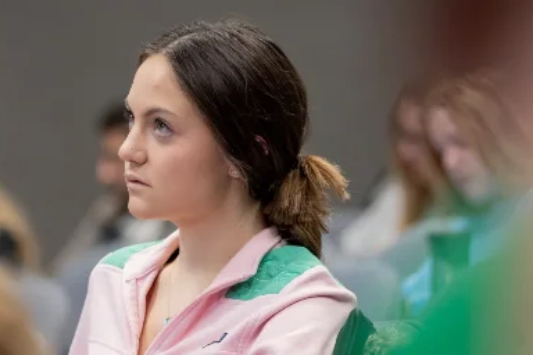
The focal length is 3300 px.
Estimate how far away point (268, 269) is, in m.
3.406
